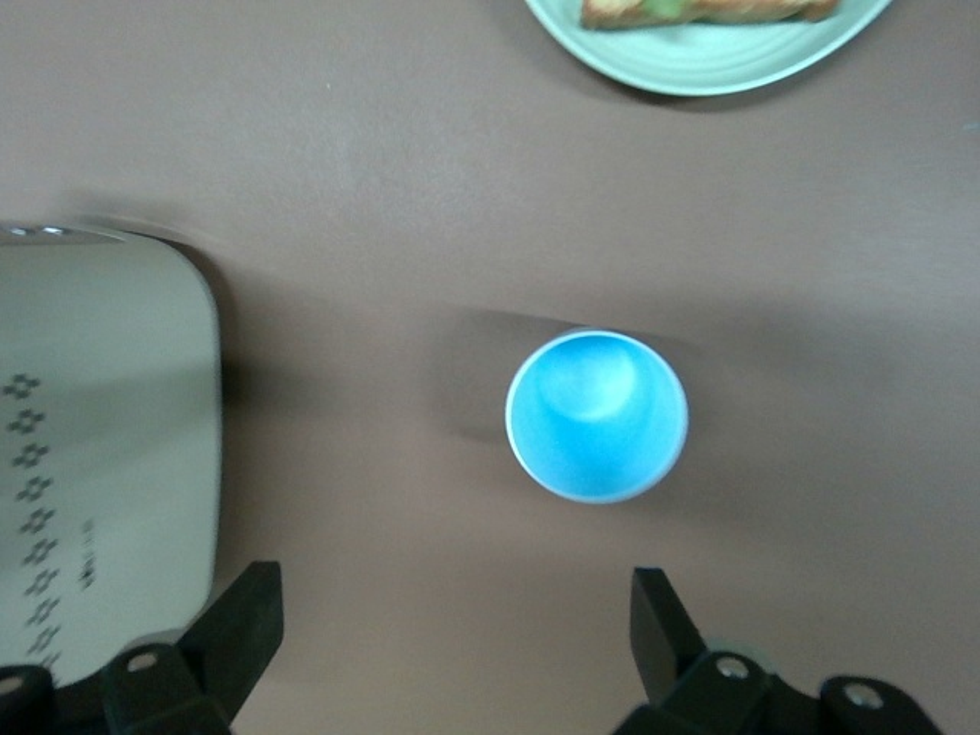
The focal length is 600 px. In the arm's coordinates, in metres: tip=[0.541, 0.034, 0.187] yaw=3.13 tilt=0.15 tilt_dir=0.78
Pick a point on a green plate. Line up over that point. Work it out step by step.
Green plate: pixel (695, 60)
Going straight down, the gripper lands at: (510, 419)
Gap right in the image ≈ 0.096 m
Gap up in the image ≈ 0.186 m
Image right, in the arm's axes = (cos(yaw), sin(yaw)) = (cos(3.13), sin(3.13)) = (-1.000, 0.012)
Image up, in the arm's axes = (-sin(yaw), cos(yaw)) = (-0.012, -1.000)
Move = gap right × image right + gap up × image up = 0.096 × (-1.000, 0.012) + 0.186 × (-0.012, -1.000) = (-0.098, -0.185) m
New position = tip + move = (0.541, 0.034) + (-0.098, -0.185) = (0.443, -0.151) m
Distance to move = √((-0.098)² + (-0.185)²) = 0.209 m
Lined up already (within 0.02 m)? 0.209 ≥ 0.02, so no
